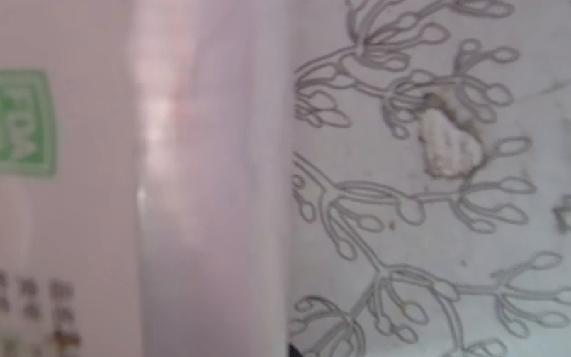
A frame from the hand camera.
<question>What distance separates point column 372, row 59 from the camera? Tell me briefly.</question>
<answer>About 9.3 cm.</answer>
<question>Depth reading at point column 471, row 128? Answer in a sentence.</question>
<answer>That's 10.1 cm.</answer>
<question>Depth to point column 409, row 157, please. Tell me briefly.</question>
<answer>About 10.1 cm.</answer>
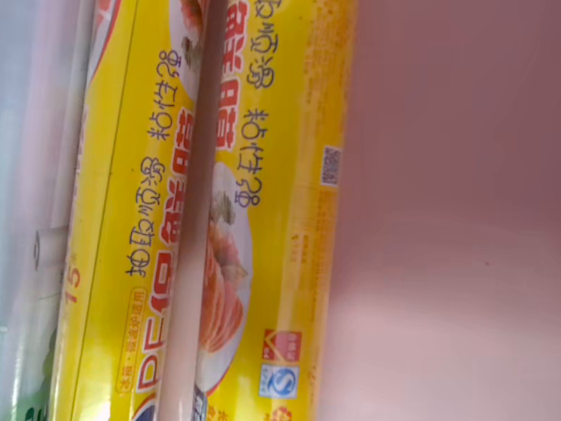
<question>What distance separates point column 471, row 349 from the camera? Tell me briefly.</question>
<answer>About 17.6 cm.</answer>
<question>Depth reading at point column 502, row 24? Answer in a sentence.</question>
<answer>That's 17.4 cm.</answer>
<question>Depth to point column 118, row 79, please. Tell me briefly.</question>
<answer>About 14.6 cm.</answer>
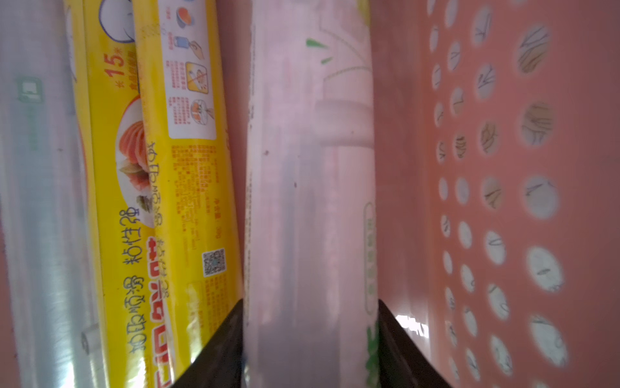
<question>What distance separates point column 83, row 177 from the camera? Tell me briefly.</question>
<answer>About 11.8 cm.</answer>
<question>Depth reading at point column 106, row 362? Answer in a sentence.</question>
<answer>That's 11.6 cm.</answer>
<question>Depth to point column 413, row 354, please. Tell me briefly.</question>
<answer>About 6.7 cm.</answer>
